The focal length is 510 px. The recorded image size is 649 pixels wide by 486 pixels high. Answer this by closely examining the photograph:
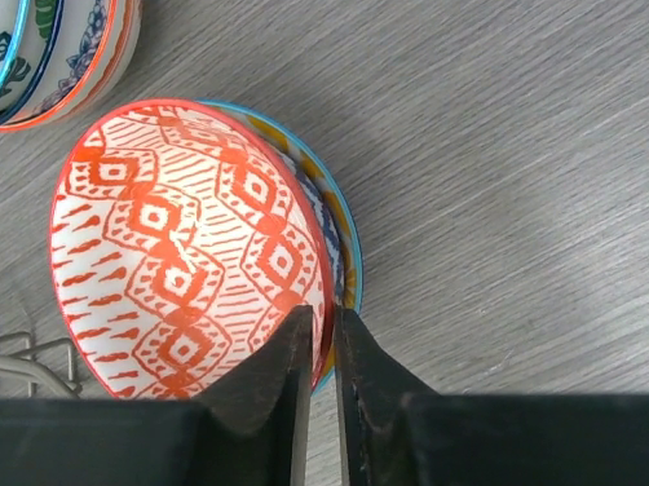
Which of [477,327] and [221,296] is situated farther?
[477,327]

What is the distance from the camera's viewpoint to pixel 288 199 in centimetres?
18.7

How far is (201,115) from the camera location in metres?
0.150

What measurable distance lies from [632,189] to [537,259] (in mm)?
46

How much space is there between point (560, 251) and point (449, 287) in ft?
0.159

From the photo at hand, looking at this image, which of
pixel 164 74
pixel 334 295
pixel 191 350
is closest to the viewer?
pixel 334 295

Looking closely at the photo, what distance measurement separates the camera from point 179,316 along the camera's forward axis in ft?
0.647

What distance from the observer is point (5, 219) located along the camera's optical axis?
0.287m

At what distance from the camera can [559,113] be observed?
208 millimetres

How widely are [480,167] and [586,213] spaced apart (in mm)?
47

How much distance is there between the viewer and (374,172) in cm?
23.0

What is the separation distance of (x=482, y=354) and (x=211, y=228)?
0.129 meters

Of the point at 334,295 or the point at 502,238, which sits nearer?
the point at 334,295

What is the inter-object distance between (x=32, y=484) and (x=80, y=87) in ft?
0.660

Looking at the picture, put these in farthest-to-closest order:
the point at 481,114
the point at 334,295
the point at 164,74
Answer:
the point at 164,74 → the point at 481,114 → the point at 334,295

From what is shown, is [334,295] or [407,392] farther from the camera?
[334,295]

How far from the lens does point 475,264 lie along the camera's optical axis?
8.71 inches

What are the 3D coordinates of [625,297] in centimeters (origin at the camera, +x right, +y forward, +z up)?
(12.4, 20.6, -2.3)

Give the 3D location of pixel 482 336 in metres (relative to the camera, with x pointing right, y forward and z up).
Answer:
(0.070, 0.222, -0.041)

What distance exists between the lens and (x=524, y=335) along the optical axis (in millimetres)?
218

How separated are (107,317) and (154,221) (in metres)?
0.040

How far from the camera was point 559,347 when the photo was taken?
0.214m

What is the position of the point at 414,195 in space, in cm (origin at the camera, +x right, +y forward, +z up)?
(4.0, 22.6, 2.1)
